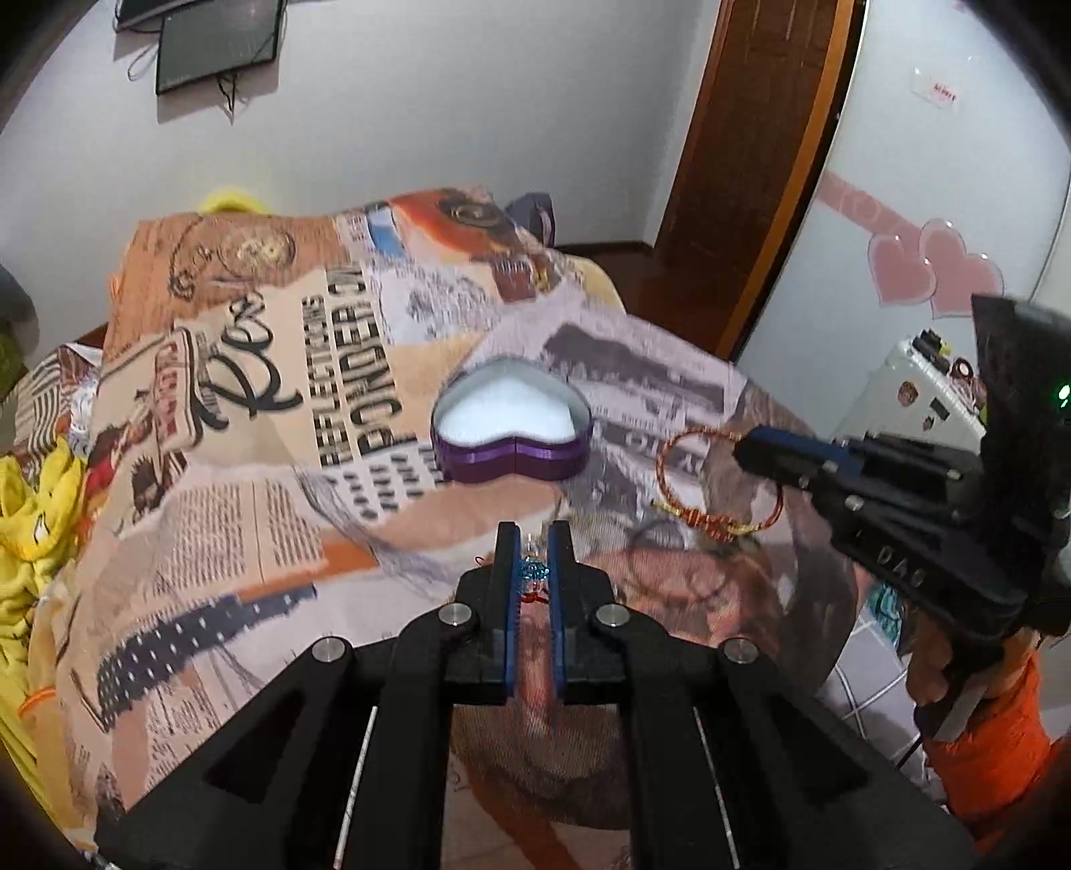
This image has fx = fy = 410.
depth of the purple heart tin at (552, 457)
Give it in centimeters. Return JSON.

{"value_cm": 24.3}

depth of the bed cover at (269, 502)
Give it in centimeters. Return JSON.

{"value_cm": 19.9}

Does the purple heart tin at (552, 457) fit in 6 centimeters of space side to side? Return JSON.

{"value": false}

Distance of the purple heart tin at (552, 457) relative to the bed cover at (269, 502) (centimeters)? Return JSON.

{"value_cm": 17.1}

